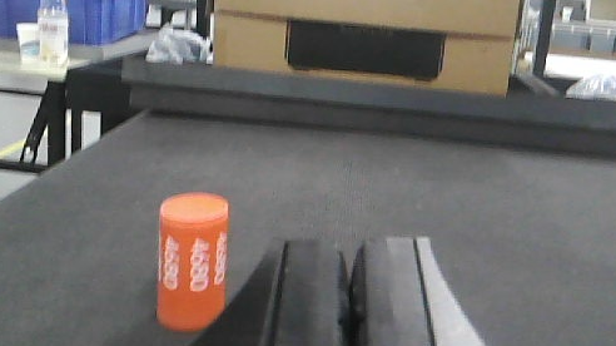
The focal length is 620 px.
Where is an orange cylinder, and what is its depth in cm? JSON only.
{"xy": [192, 260], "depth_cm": 40.3}
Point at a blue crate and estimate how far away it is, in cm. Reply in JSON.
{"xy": [73, 3], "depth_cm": 151.3}
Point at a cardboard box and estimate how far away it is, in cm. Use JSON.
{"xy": [366, 9], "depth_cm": 92.4}
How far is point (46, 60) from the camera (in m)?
1.40
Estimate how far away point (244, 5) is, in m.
0.93
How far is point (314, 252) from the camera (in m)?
0.10
